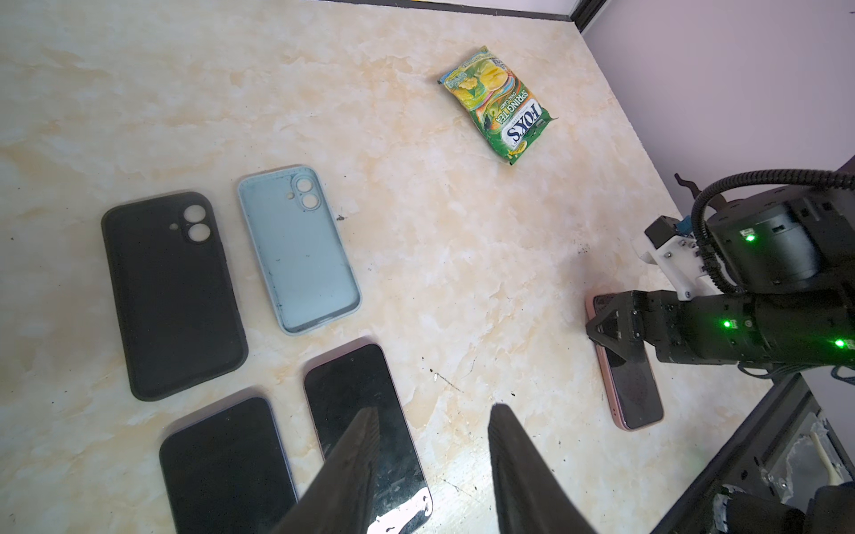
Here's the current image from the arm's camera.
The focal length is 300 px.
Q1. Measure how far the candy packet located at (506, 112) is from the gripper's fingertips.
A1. 417 millimetres

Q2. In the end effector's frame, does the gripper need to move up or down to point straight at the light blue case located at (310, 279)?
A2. Down

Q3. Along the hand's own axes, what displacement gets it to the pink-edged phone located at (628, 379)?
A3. 240 millimetres to the right, 200 millimetres down, 195 millimetres forward

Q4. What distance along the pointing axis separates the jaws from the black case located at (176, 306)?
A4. 137 millimetres

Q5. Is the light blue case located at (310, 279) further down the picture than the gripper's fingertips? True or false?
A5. False

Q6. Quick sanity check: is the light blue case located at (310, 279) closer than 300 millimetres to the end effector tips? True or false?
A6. True

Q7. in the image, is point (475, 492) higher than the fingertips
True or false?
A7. False

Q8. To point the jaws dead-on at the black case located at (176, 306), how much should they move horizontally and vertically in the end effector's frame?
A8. 202 millimetres to the left, 54 millimetres down

